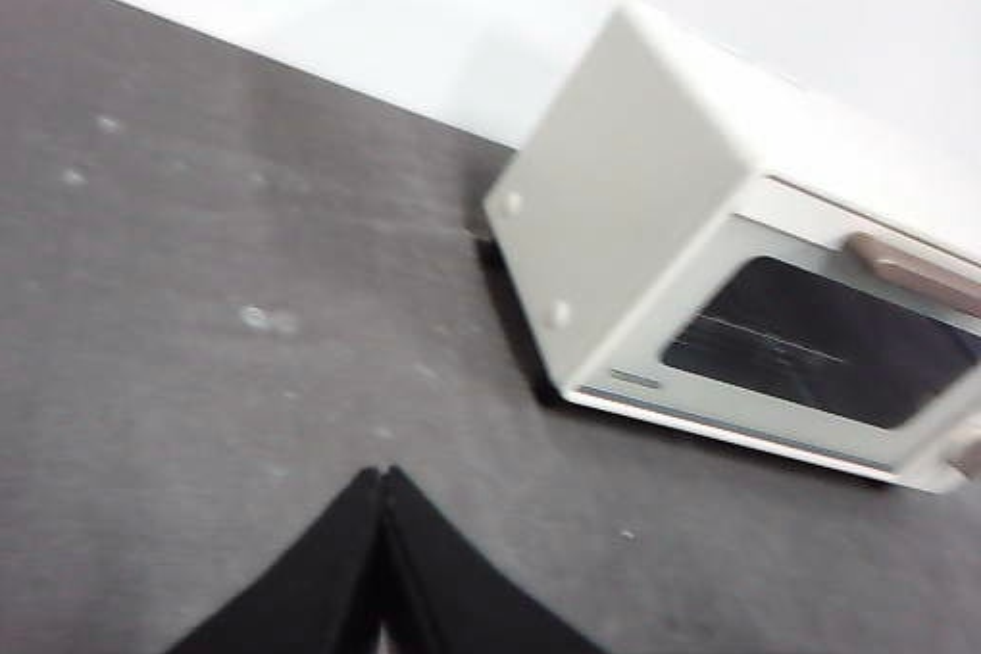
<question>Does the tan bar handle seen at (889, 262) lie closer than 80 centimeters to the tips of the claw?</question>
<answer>Yes.</answer>
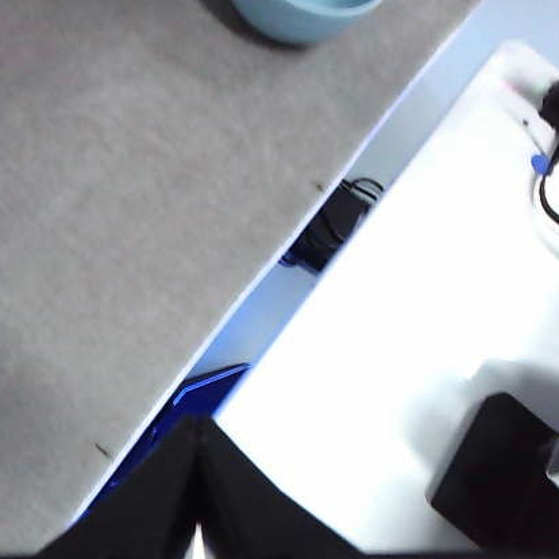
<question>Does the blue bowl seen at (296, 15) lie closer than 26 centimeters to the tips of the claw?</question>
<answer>No.</answer>
